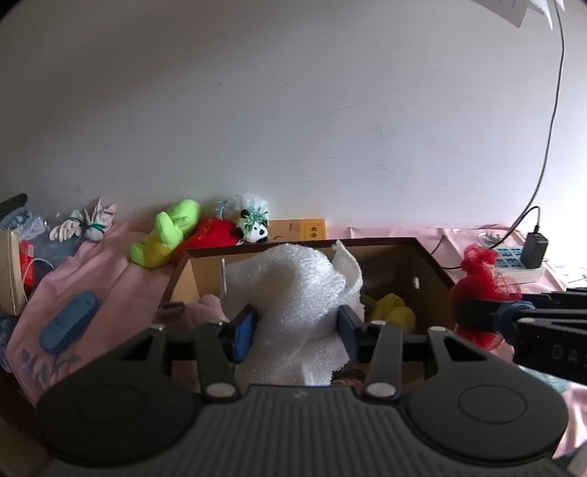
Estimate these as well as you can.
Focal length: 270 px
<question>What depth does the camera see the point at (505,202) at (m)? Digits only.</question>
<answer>0.592</answer>
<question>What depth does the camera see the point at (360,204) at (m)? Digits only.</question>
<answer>0.615</answer>
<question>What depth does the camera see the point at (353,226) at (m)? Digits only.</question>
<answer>0.642</answer>
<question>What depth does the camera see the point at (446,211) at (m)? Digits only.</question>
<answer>0.615</answer>
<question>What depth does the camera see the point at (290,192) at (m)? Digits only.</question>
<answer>0.605</answer>
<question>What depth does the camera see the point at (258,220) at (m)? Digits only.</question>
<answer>0.564</answer>
